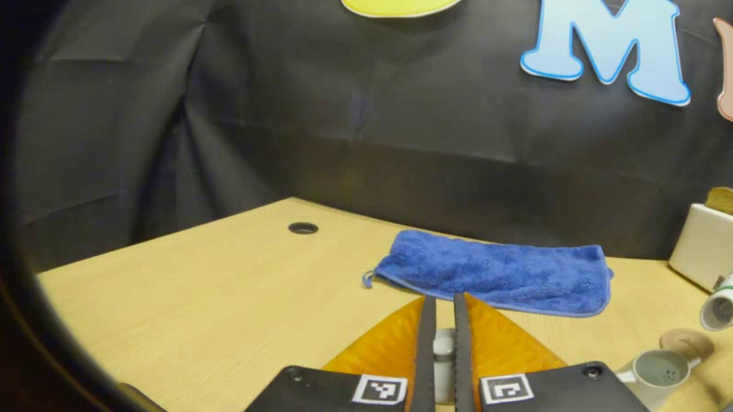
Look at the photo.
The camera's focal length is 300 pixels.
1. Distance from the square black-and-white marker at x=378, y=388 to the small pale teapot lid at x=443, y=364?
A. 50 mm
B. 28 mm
B
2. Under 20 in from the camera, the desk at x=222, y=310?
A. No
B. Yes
B
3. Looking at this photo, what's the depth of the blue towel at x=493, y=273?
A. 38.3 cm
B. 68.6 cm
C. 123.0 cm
A
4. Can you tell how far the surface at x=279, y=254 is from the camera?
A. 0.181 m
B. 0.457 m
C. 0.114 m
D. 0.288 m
B
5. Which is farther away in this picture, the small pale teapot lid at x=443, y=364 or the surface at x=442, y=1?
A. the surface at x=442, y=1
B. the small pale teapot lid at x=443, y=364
A
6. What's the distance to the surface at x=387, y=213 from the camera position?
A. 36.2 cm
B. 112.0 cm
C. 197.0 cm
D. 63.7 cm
D
